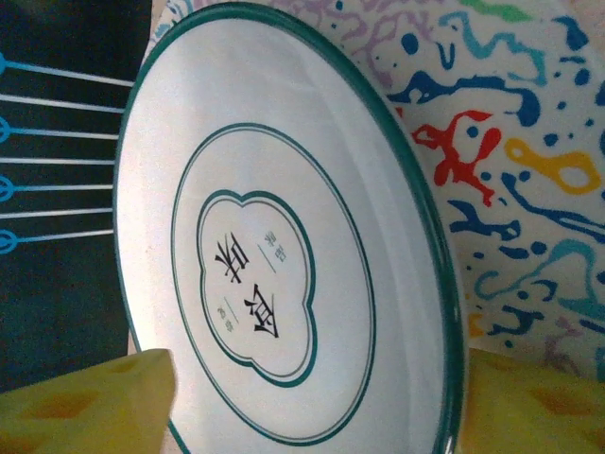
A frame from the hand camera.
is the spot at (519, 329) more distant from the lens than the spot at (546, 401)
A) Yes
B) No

A

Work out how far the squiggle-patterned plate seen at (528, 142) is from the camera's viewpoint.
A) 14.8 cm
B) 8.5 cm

B

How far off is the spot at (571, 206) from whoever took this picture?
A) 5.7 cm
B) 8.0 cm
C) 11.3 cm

B

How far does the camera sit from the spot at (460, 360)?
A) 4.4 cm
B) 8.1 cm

B

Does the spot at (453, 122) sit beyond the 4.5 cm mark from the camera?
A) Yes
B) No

A

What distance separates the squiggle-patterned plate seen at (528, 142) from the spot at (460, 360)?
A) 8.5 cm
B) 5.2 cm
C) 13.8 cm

B

